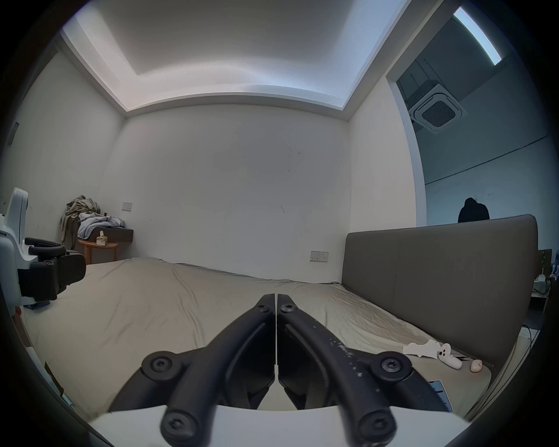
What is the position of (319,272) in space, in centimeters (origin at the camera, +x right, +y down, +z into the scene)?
(37.8, 45.9, 149.6)

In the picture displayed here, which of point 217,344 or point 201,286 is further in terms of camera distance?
point 201,286

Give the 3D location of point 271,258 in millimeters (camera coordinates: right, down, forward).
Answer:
(-77, 310, 1477)

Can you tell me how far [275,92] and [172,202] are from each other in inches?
65.85

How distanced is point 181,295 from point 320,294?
0.933 meters

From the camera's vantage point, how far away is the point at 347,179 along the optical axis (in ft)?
5.227

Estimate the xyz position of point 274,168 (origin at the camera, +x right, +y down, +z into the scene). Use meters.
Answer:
(-0.054, -0.541, 1.543)

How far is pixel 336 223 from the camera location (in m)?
1.545

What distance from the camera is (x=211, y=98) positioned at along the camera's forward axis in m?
1.459

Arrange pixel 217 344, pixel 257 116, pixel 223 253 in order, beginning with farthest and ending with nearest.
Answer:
pixel 257 116 → pixel 223 253 → pixel 217 344

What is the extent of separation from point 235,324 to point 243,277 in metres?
1.380

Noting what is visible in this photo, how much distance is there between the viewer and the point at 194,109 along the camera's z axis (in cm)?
152.7

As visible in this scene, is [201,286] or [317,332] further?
[201,286]

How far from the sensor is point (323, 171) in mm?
1580

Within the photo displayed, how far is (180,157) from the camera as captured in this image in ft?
4.841

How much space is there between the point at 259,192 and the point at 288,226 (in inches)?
16.40

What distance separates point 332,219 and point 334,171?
0.497 m

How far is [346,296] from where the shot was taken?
108.4cm

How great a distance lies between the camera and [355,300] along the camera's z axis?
0.998 m

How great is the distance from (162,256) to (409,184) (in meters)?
2.157

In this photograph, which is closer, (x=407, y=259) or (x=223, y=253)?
(x=407, y=259)

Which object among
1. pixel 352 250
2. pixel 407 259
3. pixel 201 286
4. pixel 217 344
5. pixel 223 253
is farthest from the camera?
pixel 223 253

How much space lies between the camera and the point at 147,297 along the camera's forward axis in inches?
23.24
